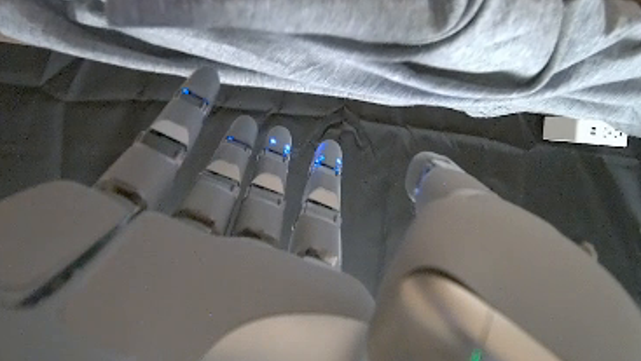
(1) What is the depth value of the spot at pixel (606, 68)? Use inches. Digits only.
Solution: 7.6
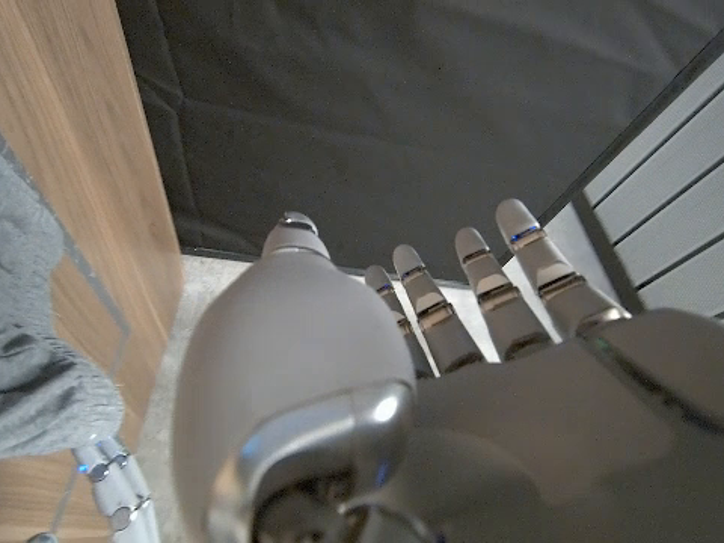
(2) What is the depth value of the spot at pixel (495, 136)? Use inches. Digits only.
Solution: 23.1
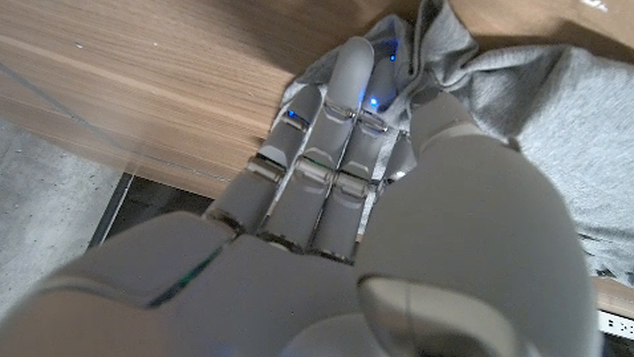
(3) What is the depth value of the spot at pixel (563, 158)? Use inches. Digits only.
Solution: 5.4
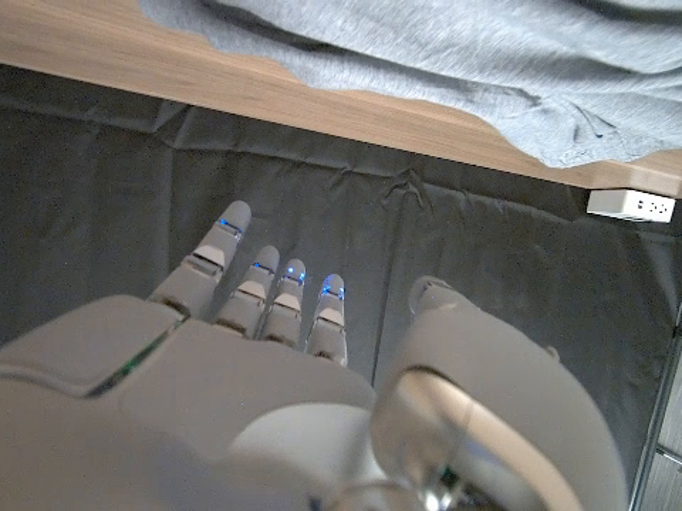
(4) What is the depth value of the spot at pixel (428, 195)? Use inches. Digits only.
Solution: 23.6
